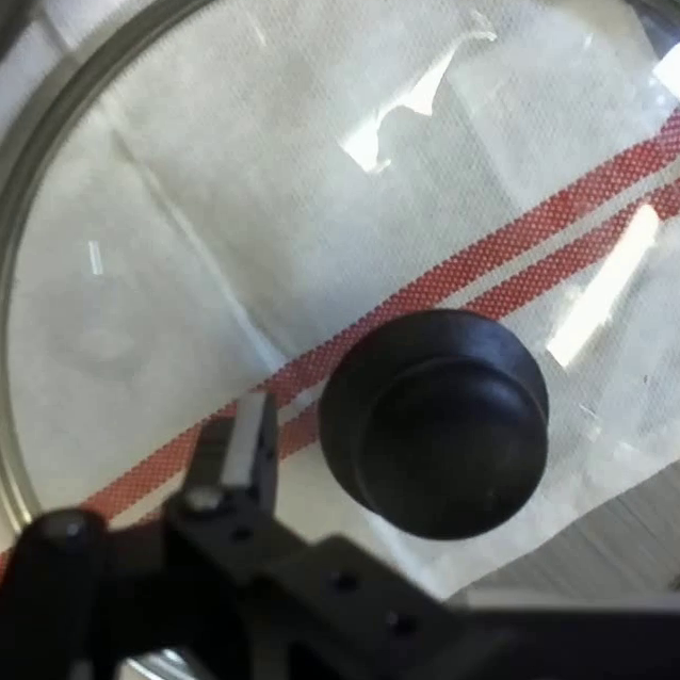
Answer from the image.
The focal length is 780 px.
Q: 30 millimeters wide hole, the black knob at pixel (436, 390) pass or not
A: nope
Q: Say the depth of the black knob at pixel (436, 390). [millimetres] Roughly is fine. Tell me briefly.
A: Looks like 176 millimeters.
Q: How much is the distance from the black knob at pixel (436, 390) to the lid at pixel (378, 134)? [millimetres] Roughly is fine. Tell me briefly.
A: Looks like 78 millimeters.
